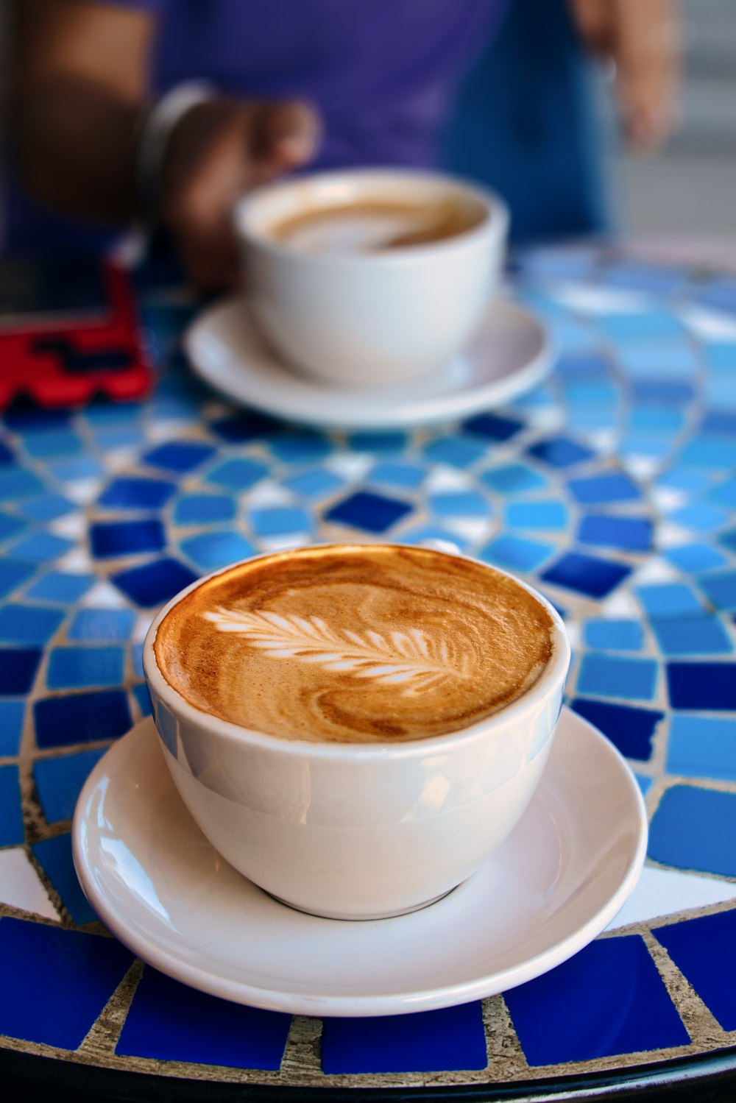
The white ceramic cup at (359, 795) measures 9.6cm across.
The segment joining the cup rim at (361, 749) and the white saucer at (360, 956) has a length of 6.3cm.
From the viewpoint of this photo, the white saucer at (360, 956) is 42.2cm away.
